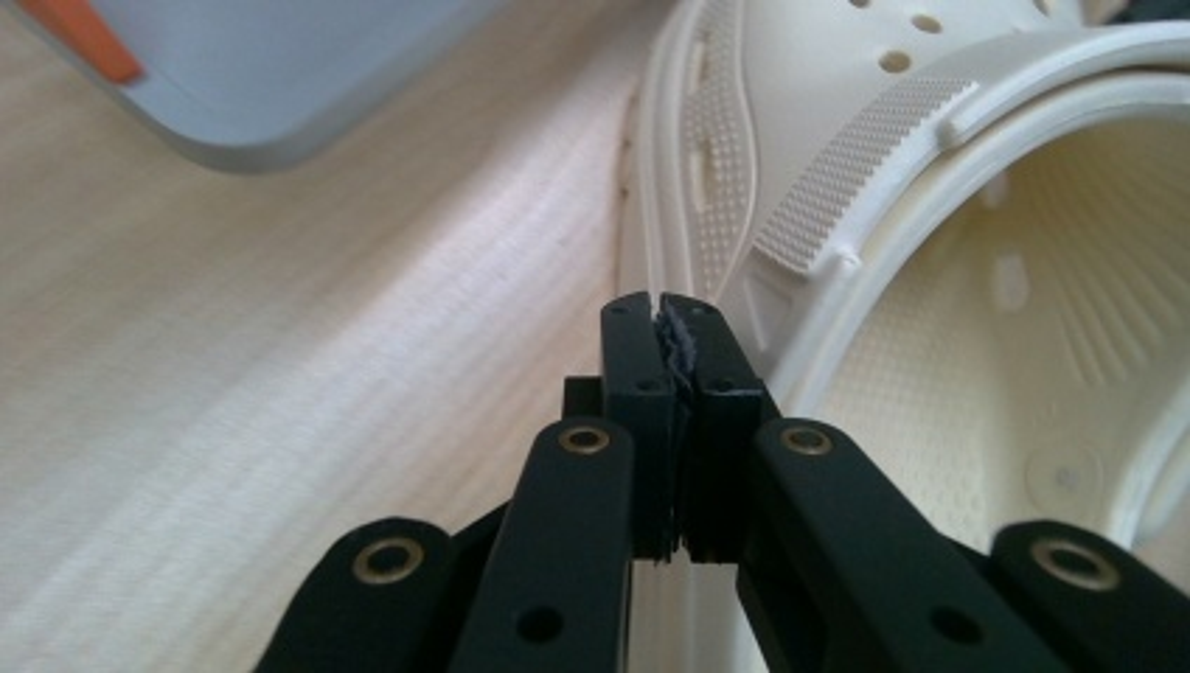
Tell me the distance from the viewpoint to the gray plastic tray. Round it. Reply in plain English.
14 cm, roughly.
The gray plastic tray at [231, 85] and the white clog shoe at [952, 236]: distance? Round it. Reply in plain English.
Around 20 cm, point to point.
